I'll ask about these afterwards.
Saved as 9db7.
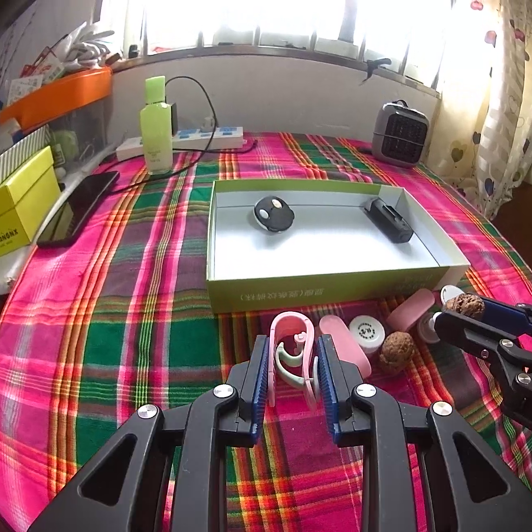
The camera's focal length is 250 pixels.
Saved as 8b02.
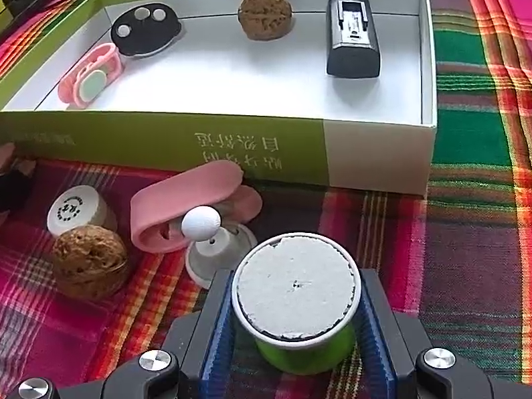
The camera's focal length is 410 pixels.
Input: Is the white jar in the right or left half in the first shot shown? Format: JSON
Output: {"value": "right"}
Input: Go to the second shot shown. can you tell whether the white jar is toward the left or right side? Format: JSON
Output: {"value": "left"}
